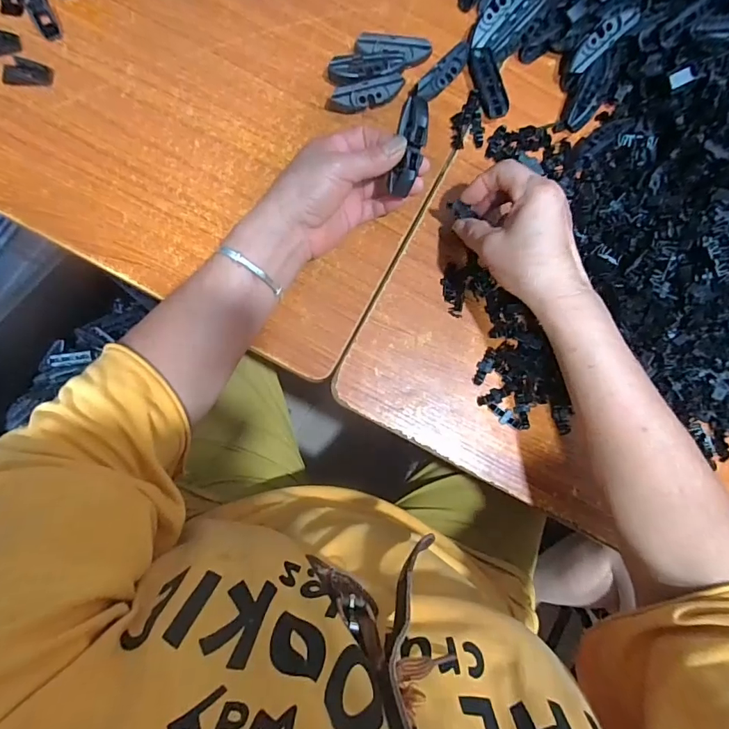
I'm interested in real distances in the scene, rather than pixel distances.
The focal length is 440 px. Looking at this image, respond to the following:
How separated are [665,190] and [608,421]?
23.8cm

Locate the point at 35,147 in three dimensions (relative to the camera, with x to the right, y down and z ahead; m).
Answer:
(-0.296, -0.195, 0.400)

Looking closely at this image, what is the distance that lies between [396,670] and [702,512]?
0.677ft

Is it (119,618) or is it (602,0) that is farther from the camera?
(602,0)

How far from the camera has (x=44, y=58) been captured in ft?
1.337

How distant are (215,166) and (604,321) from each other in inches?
13.98

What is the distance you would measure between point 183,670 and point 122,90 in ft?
1.538

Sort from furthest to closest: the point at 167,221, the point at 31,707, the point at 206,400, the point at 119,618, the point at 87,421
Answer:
1. the point at 167,221
2. the point at 206,400
3. the point at 87,421
4. the point at 119,618
5. the point at 31,707

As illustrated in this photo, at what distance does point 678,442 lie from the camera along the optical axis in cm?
28.8

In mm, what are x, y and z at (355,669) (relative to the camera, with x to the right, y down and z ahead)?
(-5, 148, 215)

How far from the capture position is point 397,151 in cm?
34.7

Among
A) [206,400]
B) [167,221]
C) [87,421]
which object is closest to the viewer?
[87,421]

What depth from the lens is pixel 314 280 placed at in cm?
40.1

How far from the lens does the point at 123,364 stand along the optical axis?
0.291 m

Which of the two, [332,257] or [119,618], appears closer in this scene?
[119,618]

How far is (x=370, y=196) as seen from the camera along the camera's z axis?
400 mm

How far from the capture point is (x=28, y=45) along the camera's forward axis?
1.336 feet

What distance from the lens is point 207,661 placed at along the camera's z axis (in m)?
0.199

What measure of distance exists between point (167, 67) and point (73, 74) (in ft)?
0.281

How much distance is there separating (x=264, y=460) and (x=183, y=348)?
0.223m

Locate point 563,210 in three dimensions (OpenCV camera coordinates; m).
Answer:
(0.144, -0.112, 0.322)

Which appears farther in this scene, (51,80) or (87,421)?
(51,80)

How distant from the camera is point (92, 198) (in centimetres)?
39.7
